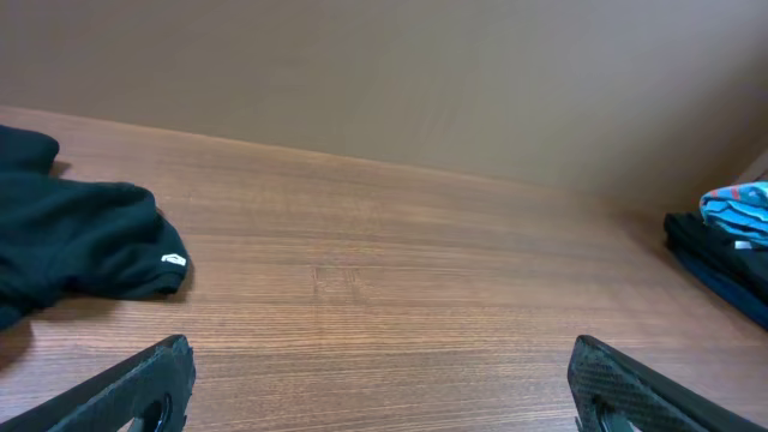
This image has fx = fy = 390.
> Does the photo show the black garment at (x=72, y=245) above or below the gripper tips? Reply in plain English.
In the photo, the black garment at (x=72, y=245) is above the gripper tips.
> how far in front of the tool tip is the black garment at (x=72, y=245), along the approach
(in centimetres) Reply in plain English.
Along the gripper's pointing direction, the black garment at (x=72, y=245) lies ahead of the fingertips by 16.6 cm.
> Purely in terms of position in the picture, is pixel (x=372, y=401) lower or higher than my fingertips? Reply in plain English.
In the picture, pixel (x=372, y=401) appears lower than the fingertips.
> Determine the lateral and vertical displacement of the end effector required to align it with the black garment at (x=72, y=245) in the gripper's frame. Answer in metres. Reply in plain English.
To line the gripper up with the black garment at (x=72, y=245) in its own frame, it should move 0.222 m left and 0.067 m down.
